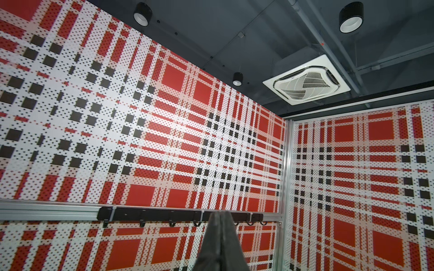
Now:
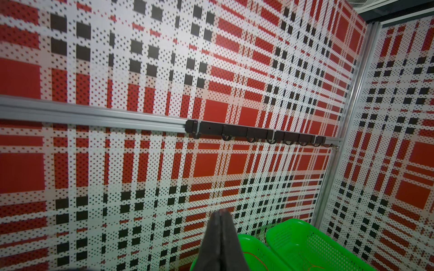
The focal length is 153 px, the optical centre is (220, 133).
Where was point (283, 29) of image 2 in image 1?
[209, 126]
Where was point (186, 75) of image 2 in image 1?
[112, 164]
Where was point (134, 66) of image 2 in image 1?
[57, 160]
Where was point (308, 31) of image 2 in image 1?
[232, 127]
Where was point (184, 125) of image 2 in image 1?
[97, 212]
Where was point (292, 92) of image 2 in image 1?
[223, 173]
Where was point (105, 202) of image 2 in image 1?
out of view
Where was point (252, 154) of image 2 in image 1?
[184, 237]
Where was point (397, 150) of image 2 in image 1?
[324, 227]
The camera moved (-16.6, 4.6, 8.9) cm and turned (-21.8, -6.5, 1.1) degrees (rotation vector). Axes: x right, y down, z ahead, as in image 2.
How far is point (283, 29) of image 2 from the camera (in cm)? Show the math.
In image 1: (209, 126)
Lens distortion: small, but non-square pixels can throw off triangulation
Depth by eye ≈ 45.4 cm
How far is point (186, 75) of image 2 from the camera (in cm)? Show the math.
In image 1: (112, 164)
Lens distortion: small
Corrected for the turn = (112, 164) rotated by (21.8, 6.5, -1.1) degrees = (137, 107)
Parallax in x = 137 - 186 = -49 px
Pixels from centre = 137 - 220 = -83 px
Depth = (focal length × move right - pixels from centre × move ahead) / parallax = (153 × (-16.6) - (-83) × 8.9) / (-49) = (-2539.8 - (-738.7)) / (-49) = -1801.1 / (-49) = 36.8 cm
